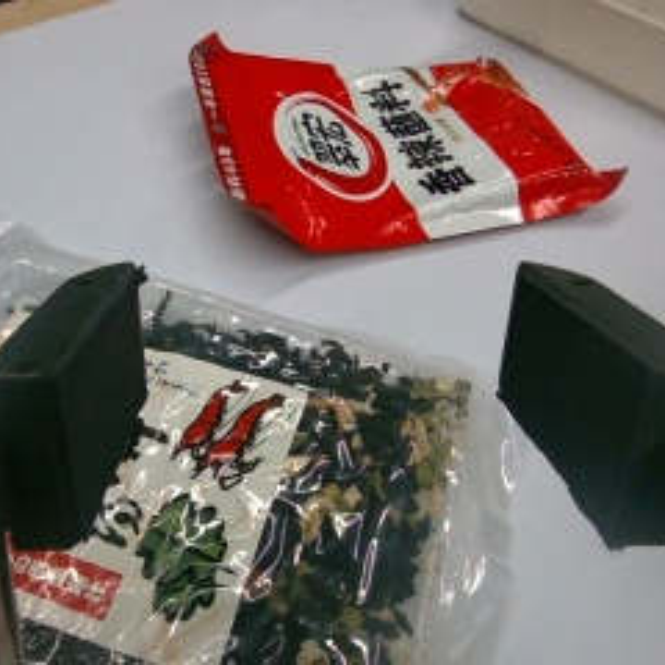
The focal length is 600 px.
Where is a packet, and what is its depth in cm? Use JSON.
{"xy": [383, 159], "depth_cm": 33.8}
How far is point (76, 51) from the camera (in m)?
0.385
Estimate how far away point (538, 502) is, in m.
0.228
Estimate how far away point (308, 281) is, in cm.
28.5
